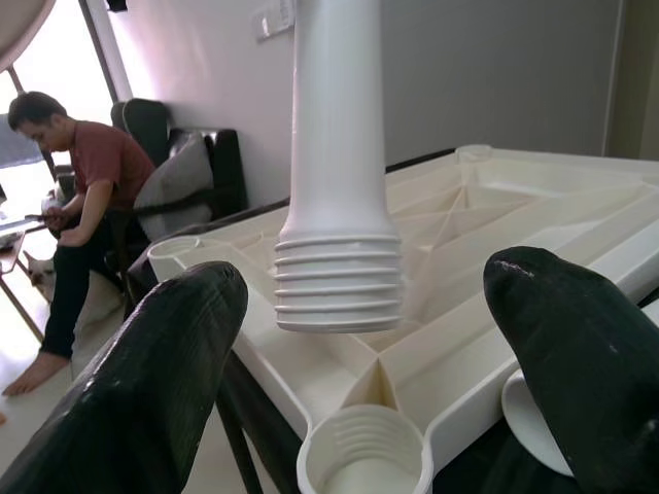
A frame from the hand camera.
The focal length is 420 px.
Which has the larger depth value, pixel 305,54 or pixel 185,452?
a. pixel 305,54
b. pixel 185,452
a
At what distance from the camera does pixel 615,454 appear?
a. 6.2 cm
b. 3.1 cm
a
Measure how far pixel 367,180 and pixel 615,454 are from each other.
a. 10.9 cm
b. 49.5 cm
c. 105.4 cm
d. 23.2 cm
a
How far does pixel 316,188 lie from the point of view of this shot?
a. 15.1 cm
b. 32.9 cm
a
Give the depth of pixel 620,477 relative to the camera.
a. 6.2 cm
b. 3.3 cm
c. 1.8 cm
a
